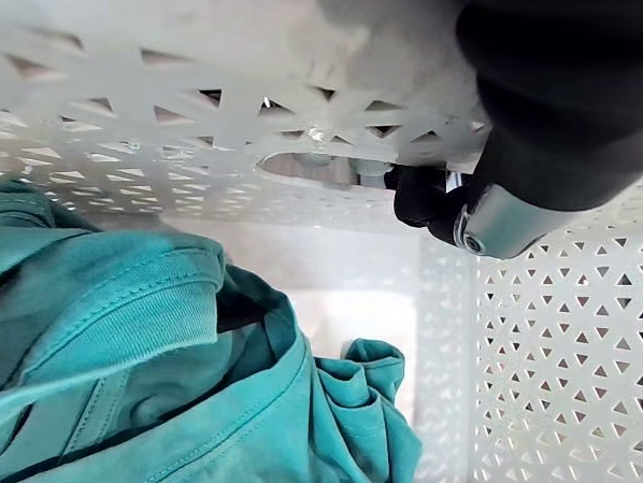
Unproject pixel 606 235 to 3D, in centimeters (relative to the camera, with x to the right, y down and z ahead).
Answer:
(15.7, -0.4, 17.7)

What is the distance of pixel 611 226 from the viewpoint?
151 millimetres

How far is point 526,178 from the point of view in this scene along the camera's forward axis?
0.057 metres

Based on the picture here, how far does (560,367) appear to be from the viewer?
20.8cm

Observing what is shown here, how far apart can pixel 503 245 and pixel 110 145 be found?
0.098m

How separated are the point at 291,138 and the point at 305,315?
0.159 metres

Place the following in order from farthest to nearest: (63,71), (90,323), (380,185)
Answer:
(380,185), (90,323), (63,71)

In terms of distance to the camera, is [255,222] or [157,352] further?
[255,222]

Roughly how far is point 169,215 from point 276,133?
0.119 m

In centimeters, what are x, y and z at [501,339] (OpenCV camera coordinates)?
(13.8, 7.5, 24.5)

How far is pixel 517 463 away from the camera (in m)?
0.213

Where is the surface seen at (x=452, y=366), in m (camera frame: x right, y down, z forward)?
(0.102, 0.097, 0.250)

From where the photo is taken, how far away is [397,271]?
24.3 cm

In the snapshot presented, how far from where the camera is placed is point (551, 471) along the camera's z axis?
0.196 metres

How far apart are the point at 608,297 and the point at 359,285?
15.3 cm

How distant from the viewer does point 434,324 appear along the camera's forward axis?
24.7 centimetres

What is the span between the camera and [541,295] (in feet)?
0.758

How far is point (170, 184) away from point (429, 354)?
0.701 ft

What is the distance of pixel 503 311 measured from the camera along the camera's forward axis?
0.819 feet

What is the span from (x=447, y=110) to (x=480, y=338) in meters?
0.248

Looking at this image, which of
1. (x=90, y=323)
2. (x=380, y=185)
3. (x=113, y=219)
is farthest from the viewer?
(x=113, y=219)

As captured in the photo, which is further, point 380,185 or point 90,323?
point 380,185

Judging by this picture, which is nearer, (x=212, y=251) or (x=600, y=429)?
(x=212, y=251)
